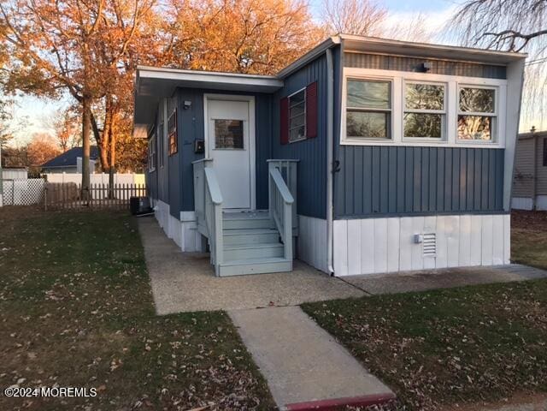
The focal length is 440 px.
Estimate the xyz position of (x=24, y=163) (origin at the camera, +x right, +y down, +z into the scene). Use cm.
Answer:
(-2422, -403, 4312)

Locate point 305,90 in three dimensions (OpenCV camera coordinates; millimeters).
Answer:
(518, -1857, 7164)

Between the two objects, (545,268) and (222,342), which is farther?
(545,268)

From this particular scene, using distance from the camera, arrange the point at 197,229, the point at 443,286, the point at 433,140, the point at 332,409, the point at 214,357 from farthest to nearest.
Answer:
the point at 197,229, the point at 433,140, the point at 443,286, the point at 214,357, the point at 332,409

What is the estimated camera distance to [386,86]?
21.7 feet

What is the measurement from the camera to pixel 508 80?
7.16m

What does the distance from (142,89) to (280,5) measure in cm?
1353

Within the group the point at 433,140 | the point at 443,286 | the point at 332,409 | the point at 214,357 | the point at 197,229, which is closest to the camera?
the point at 332,409

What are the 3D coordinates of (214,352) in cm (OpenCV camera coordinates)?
(-50, 123, 372)

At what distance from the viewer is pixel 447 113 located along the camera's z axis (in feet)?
22.6

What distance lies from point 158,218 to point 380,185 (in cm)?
825

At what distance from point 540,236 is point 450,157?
518 centimetres

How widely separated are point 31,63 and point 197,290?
15441mm

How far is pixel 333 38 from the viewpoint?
5984 millimetres

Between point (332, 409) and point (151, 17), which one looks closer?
point (332, 409)

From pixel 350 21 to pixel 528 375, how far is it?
21481 millimetres

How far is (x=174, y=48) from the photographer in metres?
19.8

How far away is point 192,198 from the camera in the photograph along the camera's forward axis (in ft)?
27.5

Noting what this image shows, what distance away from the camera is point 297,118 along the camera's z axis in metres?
7.73

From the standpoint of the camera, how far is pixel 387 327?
432 cm

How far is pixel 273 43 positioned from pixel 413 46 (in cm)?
1494

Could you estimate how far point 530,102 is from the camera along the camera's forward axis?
1292 cm

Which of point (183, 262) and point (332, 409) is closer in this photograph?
point (332, 409)
